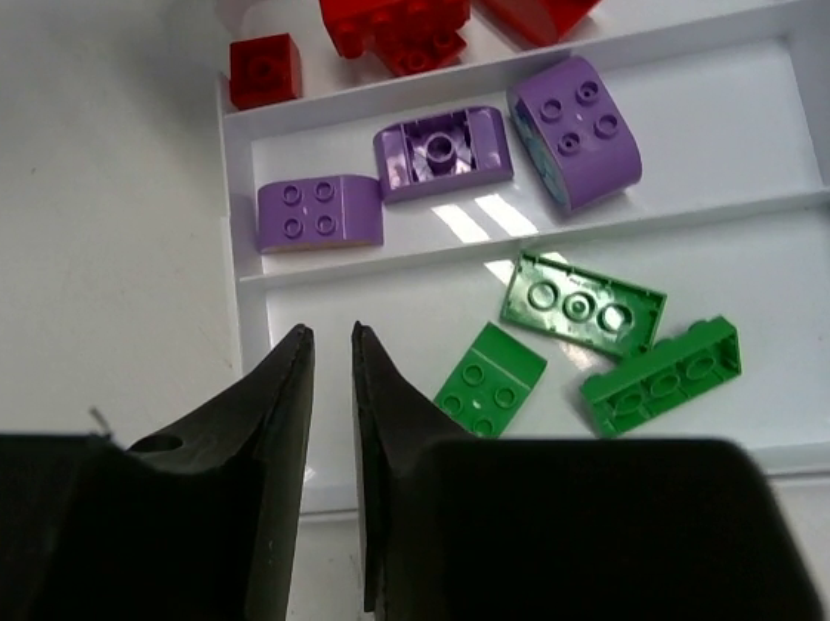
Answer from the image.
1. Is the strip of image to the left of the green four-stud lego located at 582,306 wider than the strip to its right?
Yes.
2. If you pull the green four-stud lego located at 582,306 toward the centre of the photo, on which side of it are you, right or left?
Left.
